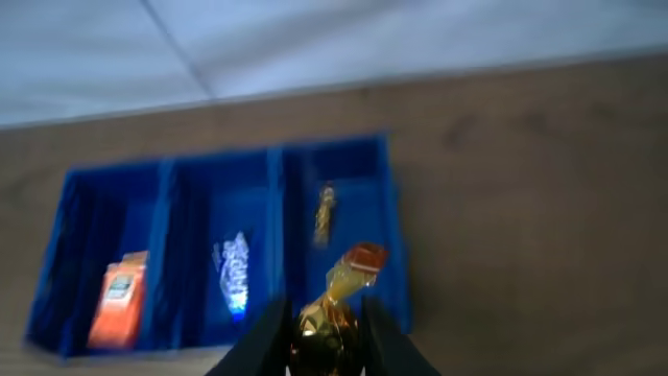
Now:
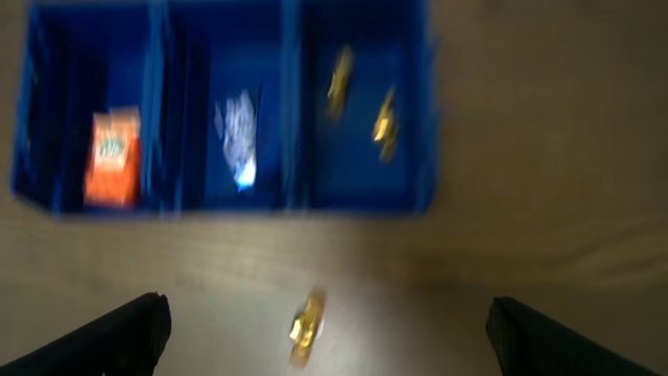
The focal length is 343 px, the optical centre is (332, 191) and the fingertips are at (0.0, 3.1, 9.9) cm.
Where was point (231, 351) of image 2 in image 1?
out of view
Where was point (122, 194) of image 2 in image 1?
[124, 334]
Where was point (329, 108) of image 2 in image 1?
[315, 238]
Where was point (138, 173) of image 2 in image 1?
[139, 313]
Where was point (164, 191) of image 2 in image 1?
[163, 328]
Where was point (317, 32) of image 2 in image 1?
[301, 177]
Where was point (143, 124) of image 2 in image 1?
[148, 265]
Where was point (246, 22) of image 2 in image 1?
[239, 174]
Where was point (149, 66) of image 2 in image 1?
[158, 212]
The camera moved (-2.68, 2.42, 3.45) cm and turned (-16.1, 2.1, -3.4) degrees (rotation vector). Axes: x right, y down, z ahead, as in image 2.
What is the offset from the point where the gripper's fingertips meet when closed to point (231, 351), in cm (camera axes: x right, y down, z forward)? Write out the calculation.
Match in image 1: out of view, so can't triangulate
Depth ≈ 29.3 cm
Right of the camera ≈ -8.7 cm
Down from the camera ≈ 13.8 cm
From the fingertips = (right, down, depth) − fingertips = (-8.7, 13.8, 29.3) − (0.0, 3.1, 9.9) = (-8.7, 10.7, 19.4) cm
Is that point where the fingertips would close? no
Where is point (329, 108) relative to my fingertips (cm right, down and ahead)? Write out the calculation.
Match in image 1: (315, 238)
Lens distortion: small
With the camera's turn undone = (315, 238) rotated by (16.1, -2.1, 3.4) degrees = (302, 140)
Parallax in y = 140 − 108 = 32 px
Pixels from centre = 140 − 191 = -51 px
Depth = (focal length × move down − pixels from centre × move ahead) / parallax = (343 × 2.42 − (-51) × 3.45) / 32 = (830.06 − (-175.95)) / 32 = 1006.01 / 32 = 31.4 cm
Right of the camera = (x − centre x) × depth / focal length = (329 − 332) × 31.4 / 343 = -0.3 cm
Down from the camera = (y − centre y) × depth / focal length = (108 − 191) × 31.4 / 343 = -7.6 cm
From the fingertips = (right, down, depth) − fingertips = (-0.3, -7.6, 31.4) − (0.0, 3.1, 9.9) = (-0.3, -10.7, 21.5) cm
Is that point where the fingertips would close? no
